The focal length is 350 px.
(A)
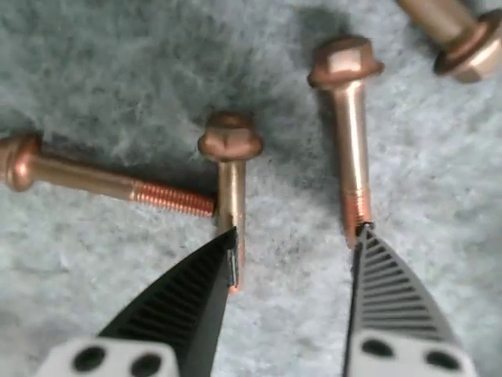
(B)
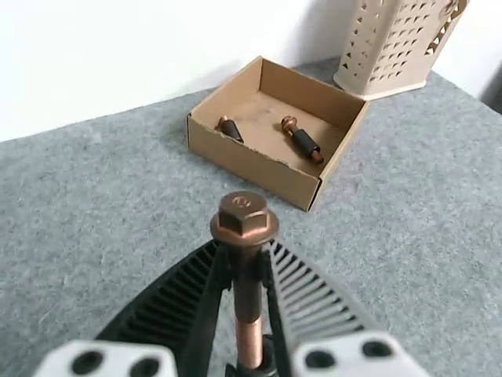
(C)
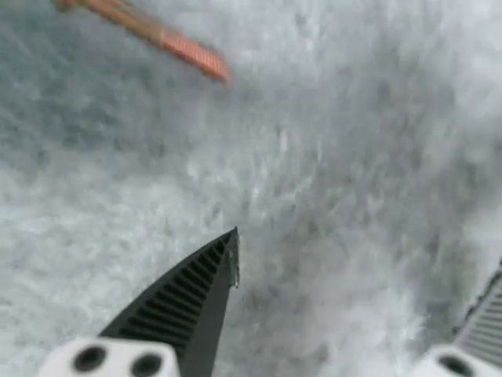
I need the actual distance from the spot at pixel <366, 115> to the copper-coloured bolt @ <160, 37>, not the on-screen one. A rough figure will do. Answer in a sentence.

Between the spot at pixel <366, 115> and the copper-coloured bolt @ <160, 37>, the distance is 10 centimeters.

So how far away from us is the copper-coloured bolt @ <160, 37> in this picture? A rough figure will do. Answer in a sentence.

The photo places the copper-coloured bolt @ <160, 37> at a depth of 15 centimeters.

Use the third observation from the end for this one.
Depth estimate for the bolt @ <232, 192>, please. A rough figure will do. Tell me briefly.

The bolt @ <232, 192> is at a depth of 12 centimeters.

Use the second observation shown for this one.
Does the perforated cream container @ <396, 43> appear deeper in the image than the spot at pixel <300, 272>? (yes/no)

yes

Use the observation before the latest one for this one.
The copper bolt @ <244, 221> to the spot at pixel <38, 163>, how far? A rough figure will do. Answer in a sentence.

A straight line from the copper bolt @ <244, 221> to the spot at pixel <38, 163> would be 33 centimeters long.

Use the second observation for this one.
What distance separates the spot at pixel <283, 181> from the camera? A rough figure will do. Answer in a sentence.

The distance between the lens and the spot at pixel <283, 181> is 35 centimeters.

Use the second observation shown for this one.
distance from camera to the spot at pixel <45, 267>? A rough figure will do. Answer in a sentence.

Measured from the camera, the spot at pixel <45, 267> is 29 centimeters away.

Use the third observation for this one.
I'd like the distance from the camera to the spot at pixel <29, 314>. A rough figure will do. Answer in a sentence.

The spot at pixel <29, 314> is at a depth of 15 centimeters.

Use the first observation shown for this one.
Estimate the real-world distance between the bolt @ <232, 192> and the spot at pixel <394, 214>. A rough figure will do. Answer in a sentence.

The vector from the bolt @ <232, 192> to the spot at pixel <394, 214> has a length of 6 centimeters.

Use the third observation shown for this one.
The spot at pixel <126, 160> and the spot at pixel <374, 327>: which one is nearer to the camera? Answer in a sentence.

Of the spot at pixel <126, 160> and the spot at pixel <374, 327>, the camera is closer to the spot at pixel <126, 160>.

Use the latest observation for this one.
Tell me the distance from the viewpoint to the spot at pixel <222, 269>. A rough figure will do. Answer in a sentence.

The camera sees the spot at pixel <222, 269> at a depth of 11 centimeters.

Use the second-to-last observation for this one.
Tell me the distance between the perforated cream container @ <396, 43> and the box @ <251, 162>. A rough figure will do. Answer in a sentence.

The distance separating the perforated cream container @ <396, 43> and the box @ <251, 162> is roughly 26 centimeters.

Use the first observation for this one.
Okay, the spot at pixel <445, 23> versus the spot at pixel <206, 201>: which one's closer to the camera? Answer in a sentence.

Depth-wise, of the spot at pixel <445, 23> and the spot at pixel <206, 201>, the nearer is the spot at pixel <445, 23>.

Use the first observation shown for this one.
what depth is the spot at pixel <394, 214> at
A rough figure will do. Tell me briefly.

The depth of the spot at pixel <394, 214> is 13 centimeters.

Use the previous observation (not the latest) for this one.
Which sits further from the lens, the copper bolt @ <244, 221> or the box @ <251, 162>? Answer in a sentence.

Of the box @ <251, 162> and the copper bolt @ <244, 221>, the more remote from the camera is the box.

